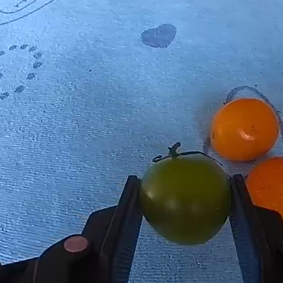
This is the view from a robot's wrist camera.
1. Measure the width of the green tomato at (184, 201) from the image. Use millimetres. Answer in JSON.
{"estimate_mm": 35}
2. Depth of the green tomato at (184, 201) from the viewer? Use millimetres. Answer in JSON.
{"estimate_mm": 101}
